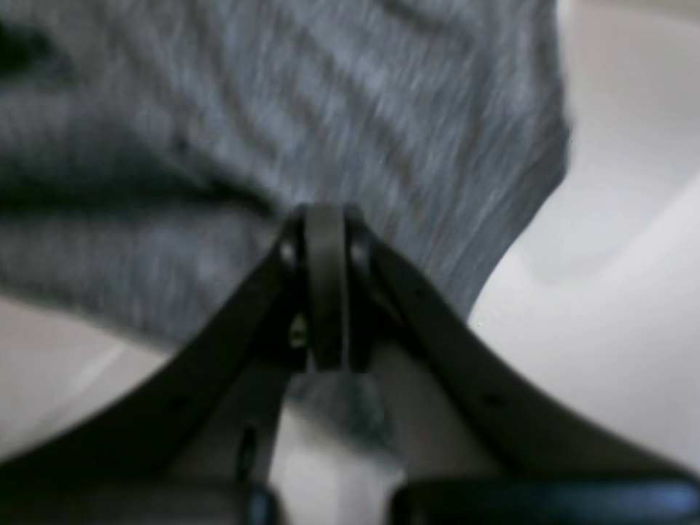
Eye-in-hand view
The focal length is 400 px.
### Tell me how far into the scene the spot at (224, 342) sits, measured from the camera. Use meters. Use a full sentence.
In camera coordinates, the spot at (224, 342) has a depth of 0.069 meters.

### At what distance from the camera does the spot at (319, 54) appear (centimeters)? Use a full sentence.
The spot at (319, 54) sits 17.8 centimeters from the camera.

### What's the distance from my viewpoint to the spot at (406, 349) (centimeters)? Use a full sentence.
The spot at (406, 349) appears at a camera distance of 7.6 centimeters.

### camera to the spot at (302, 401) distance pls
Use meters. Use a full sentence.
The camera is separated from the spot at (302, 401) by 0.167 meters.

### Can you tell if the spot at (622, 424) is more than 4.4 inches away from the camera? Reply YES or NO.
YES.

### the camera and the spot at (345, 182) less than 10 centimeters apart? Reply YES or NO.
NO.

